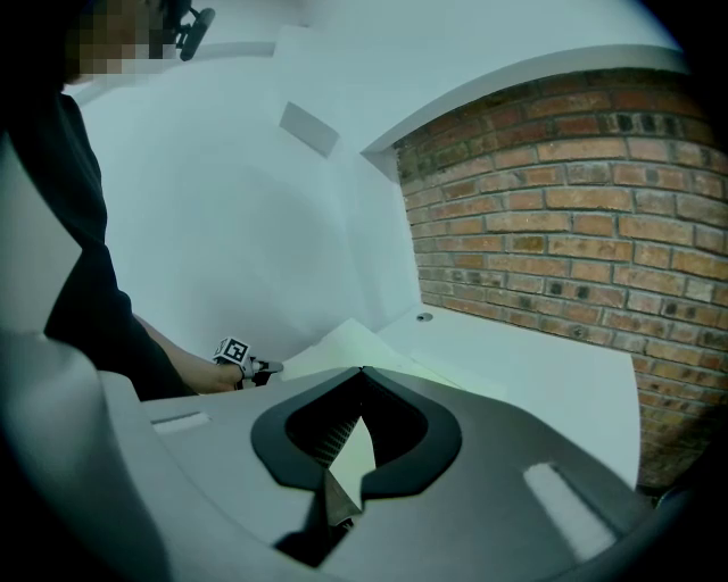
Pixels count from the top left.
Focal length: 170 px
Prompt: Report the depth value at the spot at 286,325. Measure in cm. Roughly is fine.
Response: Its depth is about 65 cm.

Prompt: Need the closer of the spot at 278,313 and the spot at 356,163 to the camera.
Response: Going with the spot at 356,163.

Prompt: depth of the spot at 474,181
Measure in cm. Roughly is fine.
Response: Depth: 41 cm.

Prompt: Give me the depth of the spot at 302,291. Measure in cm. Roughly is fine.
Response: The spot at 302,291 sits about 66 cm away.

